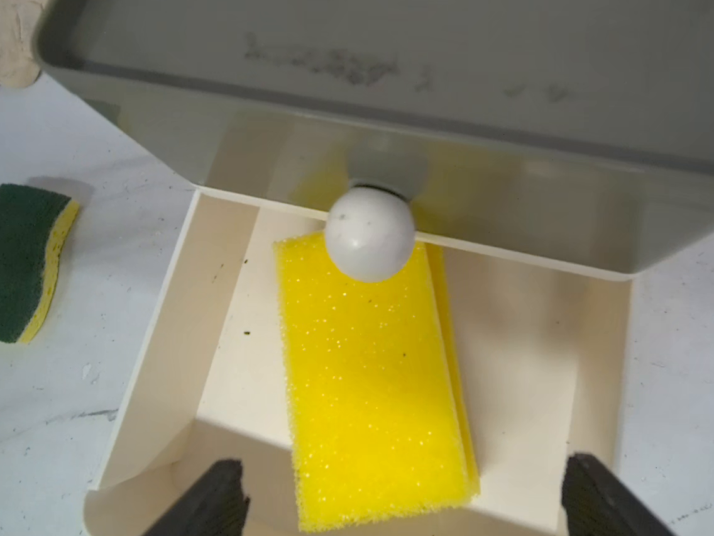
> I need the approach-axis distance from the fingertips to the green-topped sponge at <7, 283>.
20.7 centimeters from the fingertips.
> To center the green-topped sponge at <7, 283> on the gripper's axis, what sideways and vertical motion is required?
Aligning the claw with the green-topped sponge at <7, 283> in the gripper's frame takes 29.9 centimeters to the left and 8.3 centimeters down.
